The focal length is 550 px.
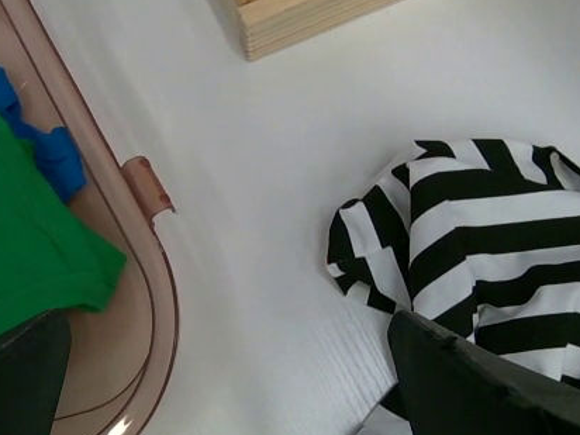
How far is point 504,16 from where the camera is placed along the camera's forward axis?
0.467 m

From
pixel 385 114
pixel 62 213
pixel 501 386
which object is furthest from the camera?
pixel 385 114

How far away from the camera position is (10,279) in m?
0.332

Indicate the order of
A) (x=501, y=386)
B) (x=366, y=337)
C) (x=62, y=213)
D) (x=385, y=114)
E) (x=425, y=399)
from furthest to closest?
(x=385, y=114) → (x=366, y=337) → (x=62, y=213) → (x=425, y=399) → (x=501, y=386)

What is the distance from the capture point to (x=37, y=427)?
0.391 ft

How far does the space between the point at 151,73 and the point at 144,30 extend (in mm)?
42

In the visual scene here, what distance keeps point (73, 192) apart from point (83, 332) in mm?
105

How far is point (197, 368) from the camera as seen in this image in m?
0.384

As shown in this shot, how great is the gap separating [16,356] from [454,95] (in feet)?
1.324

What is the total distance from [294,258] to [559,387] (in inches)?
12.32

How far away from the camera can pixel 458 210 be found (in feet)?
1.176

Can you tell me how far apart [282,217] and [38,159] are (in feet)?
0.612

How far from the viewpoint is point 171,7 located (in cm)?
46.6

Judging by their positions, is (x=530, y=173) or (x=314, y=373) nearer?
(x=314, y=373)

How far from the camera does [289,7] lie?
1.344 feet

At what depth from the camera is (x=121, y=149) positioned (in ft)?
1.410

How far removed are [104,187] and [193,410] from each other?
0.554 ft

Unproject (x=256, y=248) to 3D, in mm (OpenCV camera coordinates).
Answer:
(-25, 23, 409)

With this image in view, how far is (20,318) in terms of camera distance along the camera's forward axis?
0.322 meters

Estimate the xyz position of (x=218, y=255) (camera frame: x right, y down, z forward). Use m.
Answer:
(-0.054, 0.029, 0.407)

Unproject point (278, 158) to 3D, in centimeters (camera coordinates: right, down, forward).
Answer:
(-1.0, -4.5, 42.9)

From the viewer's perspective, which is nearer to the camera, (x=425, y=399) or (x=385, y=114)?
(x=425, y=399)

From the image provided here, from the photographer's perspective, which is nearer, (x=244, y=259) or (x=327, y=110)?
(x=244, y=259)
